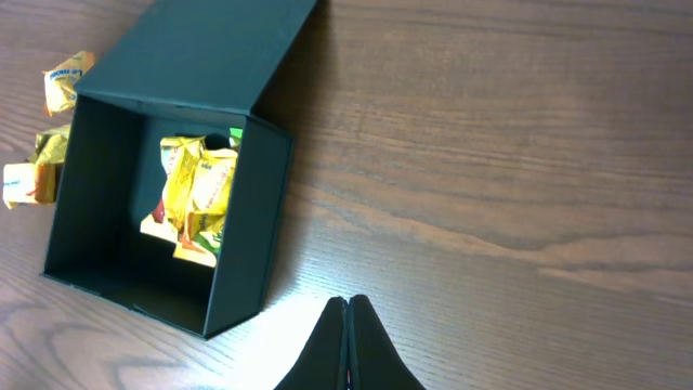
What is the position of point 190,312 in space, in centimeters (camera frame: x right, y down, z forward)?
(-13.7, 10.7, 31.3)

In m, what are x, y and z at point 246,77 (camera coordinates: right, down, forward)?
(-0.081, -0.097, 0.294)

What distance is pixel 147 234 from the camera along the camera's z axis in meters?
0.393

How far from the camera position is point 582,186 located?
274 mm

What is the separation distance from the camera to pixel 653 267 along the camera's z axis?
10.08 inches

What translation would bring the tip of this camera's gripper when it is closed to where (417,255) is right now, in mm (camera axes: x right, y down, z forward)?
(65, 19, 213)

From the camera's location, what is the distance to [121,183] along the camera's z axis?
391 mm

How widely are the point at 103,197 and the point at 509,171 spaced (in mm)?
404

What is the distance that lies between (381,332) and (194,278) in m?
0.349

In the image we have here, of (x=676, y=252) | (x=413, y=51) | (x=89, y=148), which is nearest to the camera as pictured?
(x=676, y=252)

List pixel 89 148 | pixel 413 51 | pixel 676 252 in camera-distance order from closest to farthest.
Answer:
pixel 676 252
pixel 413 51
pixel 89 148

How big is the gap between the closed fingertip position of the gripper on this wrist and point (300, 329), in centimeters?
26.2

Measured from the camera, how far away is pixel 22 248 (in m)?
0.459

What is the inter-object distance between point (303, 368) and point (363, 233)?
0.874 feet

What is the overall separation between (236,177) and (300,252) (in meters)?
0.105

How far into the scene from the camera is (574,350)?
26.7 centimetres

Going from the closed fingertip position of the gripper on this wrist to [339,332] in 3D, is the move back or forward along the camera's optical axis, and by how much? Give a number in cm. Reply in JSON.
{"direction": "back", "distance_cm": 2.3}

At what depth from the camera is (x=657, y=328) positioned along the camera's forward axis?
9.94 inches

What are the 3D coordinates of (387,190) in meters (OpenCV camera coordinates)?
(0.040, -0.003, 0.320)

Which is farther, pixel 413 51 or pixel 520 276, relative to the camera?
pixel 413 51

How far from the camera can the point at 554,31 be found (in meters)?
0.288

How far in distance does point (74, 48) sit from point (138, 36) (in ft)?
0.571

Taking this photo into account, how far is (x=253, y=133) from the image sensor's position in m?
0.285

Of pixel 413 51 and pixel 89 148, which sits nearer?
pixel 413 51

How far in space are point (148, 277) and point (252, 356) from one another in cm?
14.6

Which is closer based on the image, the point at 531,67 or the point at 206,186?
the point at 531,67

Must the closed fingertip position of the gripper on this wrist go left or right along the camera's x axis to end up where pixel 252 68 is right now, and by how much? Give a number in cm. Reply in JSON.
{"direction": "left", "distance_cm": 7.7}
